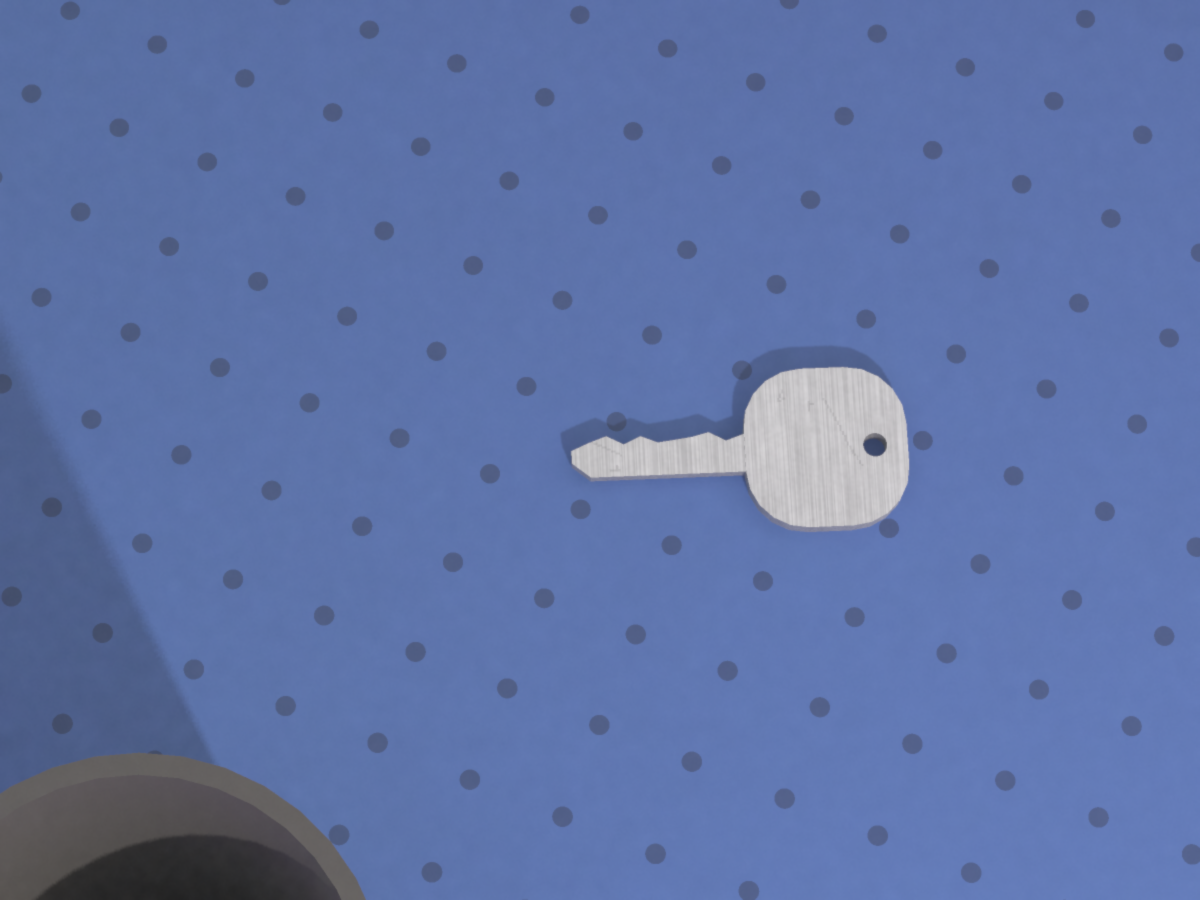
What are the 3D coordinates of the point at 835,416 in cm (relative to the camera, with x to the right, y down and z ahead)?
(3.9, -0.6, 57.3)

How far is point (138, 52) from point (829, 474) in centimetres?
13.8

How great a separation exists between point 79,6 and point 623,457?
0.122 metres

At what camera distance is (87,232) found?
58.1 cm

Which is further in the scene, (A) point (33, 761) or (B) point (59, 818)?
(A) point (33, 761)

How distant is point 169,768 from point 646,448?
130 millimetres

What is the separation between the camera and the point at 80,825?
48.6 cm

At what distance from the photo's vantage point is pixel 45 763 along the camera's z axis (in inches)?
22.02

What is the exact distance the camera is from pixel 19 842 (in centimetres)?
47.8

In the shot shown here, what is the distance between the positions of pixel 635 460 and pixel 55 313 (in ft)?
0.327

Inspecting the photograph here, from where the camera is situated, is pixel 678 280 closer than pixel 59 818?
No

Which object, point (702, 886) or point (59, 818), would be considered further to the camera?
point (702, 886)

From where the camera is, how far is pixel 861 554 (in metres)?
0.572

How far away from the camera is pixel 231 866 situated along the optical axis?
508 mm

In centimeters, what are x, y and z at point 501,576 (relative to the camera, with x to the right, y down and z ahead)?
(-1.6, 2.1, 56.9)

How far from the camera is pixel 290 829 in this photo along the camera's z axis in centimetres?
46.7

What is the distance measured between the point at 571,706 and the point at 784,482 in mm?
51

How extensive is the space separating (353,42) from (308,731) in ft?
0.390

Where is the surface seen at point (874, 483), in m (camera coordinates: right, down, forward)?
(0.045, 0.006, 0.571)

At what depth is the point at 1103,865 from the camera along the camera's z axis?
0.560 meters

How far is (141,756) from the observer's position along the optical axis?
1.537 feet
